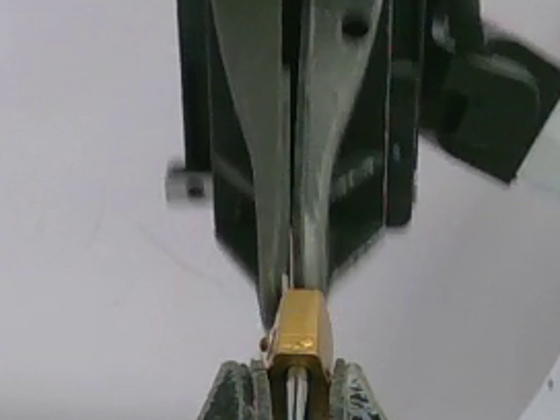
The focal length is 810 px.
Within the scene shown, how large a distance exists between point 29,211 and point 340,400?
66.1 cm

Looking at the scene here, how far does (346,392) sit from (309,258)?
61mm

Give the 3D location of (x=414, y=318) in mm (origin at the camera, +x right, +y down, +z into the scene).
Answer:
(138, 111, 819)

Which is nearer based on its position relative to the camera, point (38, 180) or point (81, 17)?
point (81, 17)

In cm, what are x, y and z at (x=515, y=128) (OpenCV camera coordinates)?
(10.3, -3.5, 35.3)

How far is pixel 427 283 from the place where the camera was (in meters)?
0.803

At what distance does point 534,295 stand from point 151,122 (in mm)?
421

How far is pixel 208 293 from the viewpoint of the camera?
0.781 m

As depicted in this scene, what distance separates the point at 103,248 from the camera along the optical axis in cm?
75.4

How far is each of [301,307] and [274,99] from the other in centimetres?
6.6

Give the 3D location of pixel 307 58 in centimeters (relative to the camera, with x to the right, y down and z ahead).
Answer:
(0.7, -3.8, 20.6)

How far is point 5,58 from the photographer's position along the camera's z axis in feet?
2.233

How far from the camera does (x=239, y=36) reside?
0.693ft

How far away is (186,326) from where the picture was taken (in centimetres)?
79.4

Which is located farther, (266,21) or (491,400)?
(491,400)

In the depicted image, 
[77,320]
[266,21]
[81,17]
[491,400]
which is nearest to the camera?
[266,21]

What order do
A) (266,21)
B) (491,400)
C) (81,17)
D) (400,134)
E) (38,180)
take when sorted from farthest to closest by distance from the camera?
1. (491,400)
2. (38,180)
3. (81,17)
4. (400,134)
5. (266,21)

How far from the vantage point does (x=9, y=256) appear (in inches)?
29.55

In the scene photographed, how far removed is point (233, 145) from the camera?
0.767ft

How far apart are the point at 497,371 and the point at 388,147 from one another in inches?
26.69

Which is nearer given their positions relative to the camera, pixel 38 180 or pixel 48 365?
pixel 38 180

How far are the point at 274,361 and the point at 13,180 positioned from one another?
2.077 feet

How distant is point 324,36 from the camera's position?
209 mm
